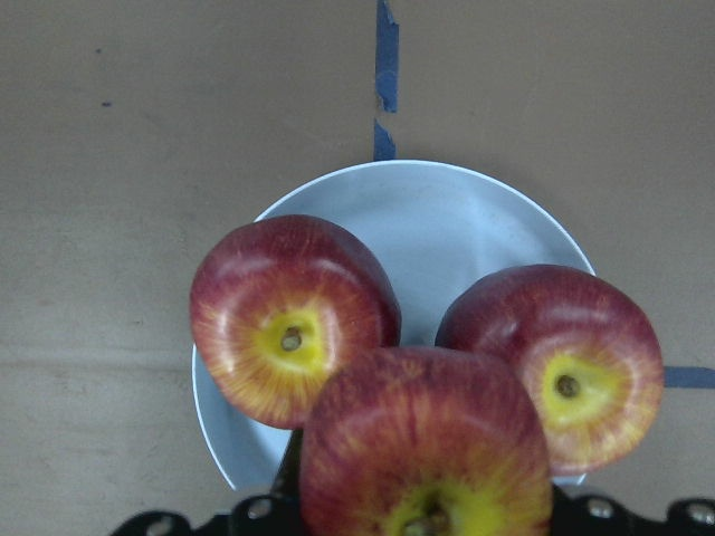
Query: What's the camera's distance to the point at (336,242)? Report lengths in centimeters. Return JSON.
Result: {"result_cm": 17.7}
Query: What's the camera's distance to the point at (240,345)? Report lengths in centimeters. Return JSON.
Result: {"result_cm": 17.1}
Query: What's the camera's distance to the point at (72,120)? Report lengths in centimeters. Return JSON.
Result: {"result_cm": 23.7}
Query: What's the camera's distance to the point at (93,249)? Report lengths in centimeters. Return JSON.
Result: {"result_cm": 24.3}
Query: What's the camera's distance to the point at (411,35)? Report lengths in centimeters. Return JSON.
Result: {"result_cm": 22.8}
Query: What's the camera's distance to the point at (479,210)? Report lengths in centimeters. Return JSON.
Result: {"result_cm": 22.5}
